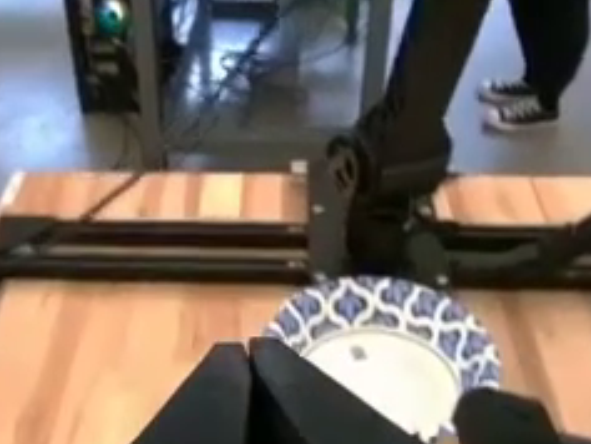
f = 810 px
Taking depth into account, what's the distance between the surface at 140,165 and the surface at 302,16?
[A] 0.96 meters
[B] 5.65 meters
[C] 3.13 meters
[D] 1.73 meters
-> A
depth from camera for the surface at 135,13
[A] 1.99 meters
[B] 3.43 meters
[C] 1.16 meters
-> A
need distance the surface at 285,362 to the surface at 135,13
[A] 1.16 meters
[B] 0.67 meters
[C] 0.39 meters
[D] 2.01 meters
-> D
What is the true 3D distance from the surface at 527,158 to the surface at 218,430?
[A] 2.52 meters
[B] 1.22 meters
-> A
